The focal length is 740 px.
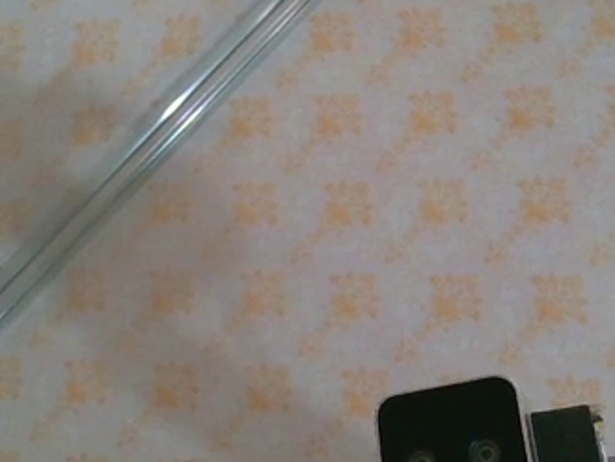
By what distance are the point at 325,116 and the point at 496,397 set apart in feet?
1.913

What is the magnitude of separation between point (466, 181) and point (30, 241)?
0.441m

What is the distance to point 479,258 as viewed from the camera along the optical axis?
0.676 m

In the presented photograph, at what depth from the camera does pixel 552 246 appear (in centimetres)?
66.2

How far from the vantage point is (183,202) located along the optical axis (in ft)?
2.511

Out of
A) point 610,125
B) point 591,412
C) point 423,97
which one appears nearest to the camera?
point 591,412

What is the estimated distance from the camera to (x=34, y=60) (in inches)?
24.64

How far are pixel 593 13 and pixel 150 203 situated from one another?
1.585 feet

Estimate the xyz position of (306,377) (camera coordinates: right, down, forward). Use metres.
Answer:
(0.000, 0.138, 0.685)

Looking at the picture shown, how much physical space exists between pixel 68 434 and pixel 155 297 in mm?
160

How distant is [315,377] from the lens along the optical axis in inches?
26.89

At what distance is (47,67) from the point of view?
0.639 metres

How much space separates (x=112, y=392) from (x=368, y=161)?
0.340 metres

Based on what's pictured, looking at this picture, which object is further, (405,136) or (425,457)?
(405,136)

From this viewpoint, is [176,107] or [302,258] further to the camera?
[176,107]

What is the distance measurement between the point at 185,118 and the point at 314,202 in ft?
0.537

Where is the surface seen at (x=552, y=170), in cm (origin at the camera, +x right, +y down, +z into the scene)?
(23.1, -5.7, 68.1)

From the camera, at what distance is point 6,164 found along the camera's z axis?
0.677 m

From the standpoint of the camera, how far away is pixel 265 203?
74.3cm

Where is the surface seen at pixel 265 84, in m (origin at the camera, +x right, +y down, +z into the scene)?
(-0.042, -0.151, 0.780)

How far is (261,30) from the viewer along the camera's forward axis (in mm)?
776

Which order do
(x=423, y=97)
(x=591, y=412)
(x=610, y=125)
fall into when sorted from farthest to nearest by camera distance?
1. (x=423, y=97)
2. (x=610, y=125)
3. (x=591, y=412)
